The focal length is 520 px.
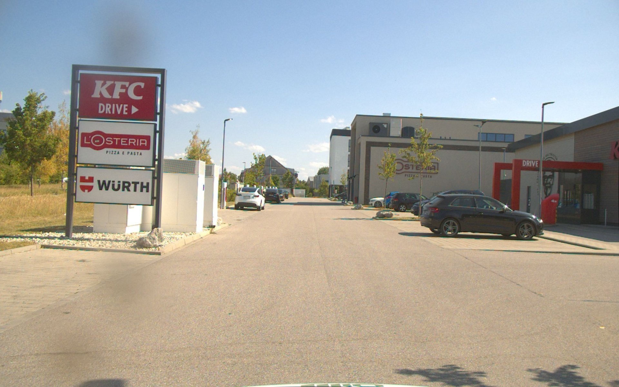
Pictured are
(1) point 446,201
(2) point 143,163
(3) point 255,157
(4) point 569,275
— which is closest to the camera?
(4) point 569,275

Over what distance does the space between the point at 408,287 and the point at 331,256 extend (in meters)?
3.78

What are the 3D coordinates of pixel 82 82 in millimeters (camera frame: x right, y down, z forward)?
(-6011, -2664, 13467)

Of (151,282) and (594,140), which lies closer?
(151,282)

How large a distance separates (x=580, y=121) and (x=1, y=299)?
109 ft

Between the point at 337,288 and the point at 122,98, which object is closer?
the point at 337,288

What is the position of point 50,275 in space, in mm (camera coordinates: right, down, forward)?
(-4605, 1423, 9076)

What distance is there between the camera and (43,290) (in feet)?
25.7

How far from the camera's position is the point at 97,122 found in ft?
44.2

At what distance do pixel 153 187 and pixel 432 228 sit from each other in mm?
9835

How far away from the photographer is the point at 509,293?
8117 millimetres

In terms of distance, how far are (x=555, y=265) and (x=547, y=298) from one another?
3761 millimetres

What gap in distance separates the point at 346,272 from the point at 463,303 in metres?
3.08

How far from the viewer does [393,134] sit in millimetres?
56326

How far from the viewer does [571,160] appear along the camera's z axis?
112 feet

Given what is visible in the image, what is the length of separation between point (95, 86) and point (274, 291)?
855cm

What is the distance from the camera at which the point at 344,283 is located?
887 centimetres

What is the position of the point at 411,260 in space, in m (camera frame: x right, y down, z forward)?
(2.12, 1.46, 11.37)

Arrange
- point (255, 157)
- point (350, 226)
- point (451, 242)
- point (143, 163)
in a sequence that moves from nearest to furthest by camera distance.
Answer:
point (143, 163) → point (451, 242) → point (350, 226) → point (255, 157)

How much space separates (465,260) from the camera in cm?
1152

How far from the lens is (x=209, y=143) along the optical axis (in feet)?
252

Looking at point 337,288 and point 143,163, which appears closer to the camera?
point 337,288

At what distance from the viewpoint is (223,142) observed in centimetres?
3681
